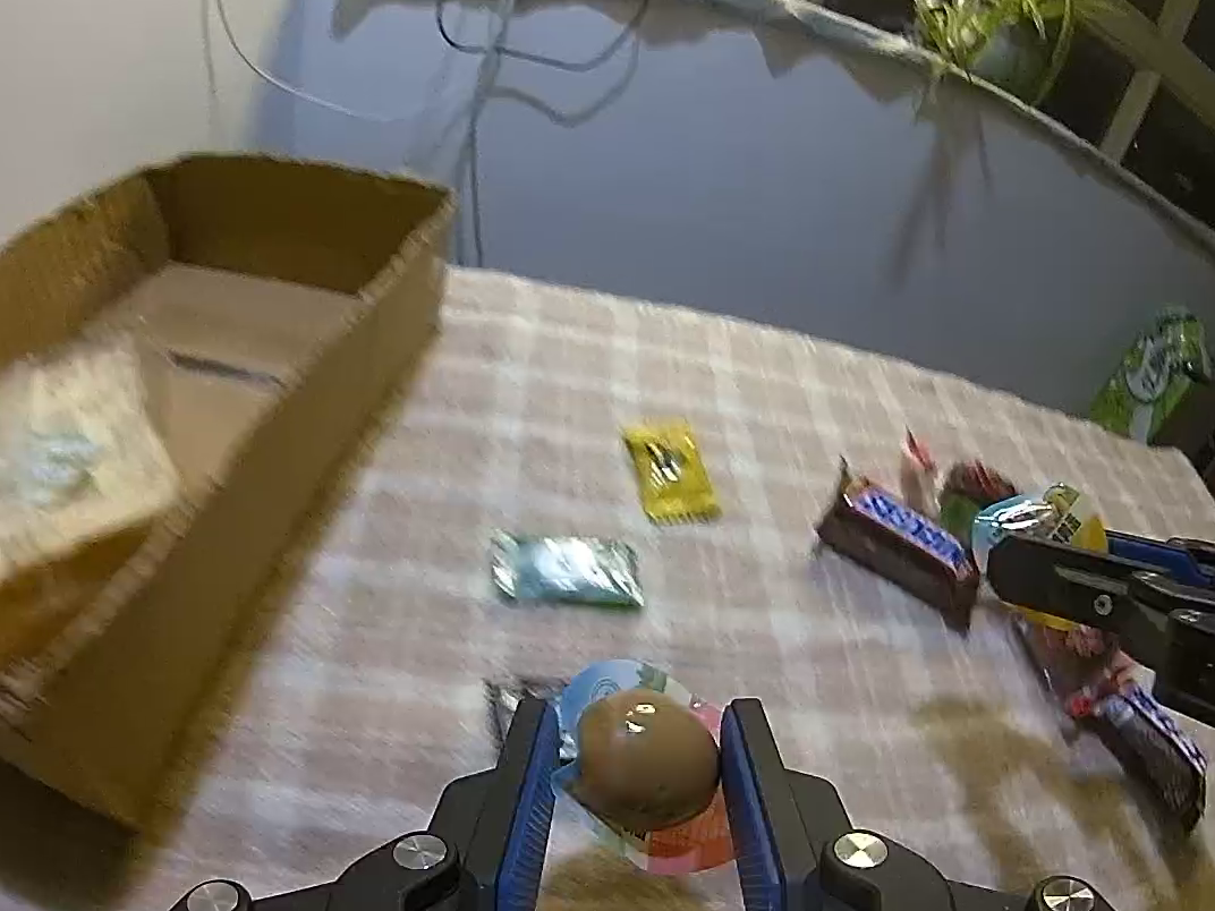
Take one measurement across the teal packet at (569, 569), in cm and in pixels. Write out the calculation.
Real span ~ 4.6 cm
Edge pixels: (491, 564), (637, 574)
Span in the image = sqrt((637 - 491)**2 + (574 - 564)**2) = 146 px
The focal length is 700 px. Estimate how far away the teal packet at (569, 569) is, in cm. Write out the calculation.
Distance from the camera = focal length * real span / span in the image = 700 * 4.6 / 146 = 22.1 cm
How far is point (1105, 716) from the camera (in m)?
0.231
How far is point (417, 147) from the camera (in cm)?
61.7
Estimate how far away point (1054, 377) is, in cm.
87.6
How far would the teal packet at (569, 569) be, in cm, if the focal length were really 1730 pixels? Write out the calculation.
Distance from the camera = focal length * real span / span in the image = 1730 * 4.6 / 146 = 54.5 cm
